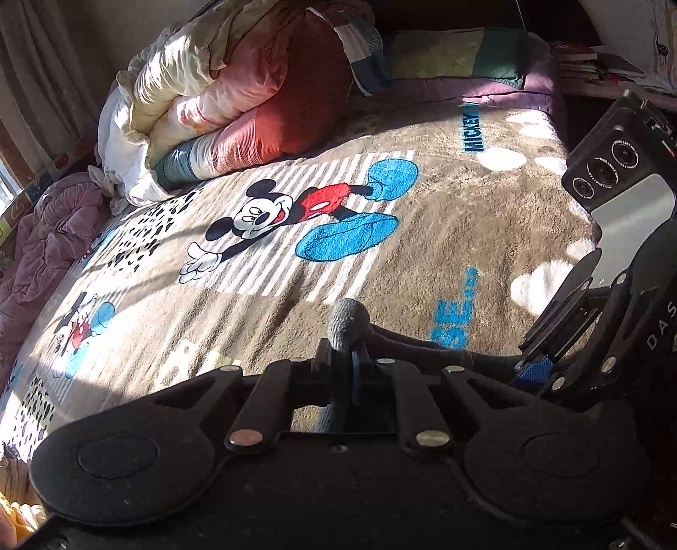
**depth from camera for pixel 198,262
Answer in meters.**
Pixel 198,262 lies at roughly 0.476 m from the camera.

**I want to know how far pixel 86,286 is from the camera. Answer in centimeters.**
The camera sees pixel 86,286 at a depth of 66.3 cm.

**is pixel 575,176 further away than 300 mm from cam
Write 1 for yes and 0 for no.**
0

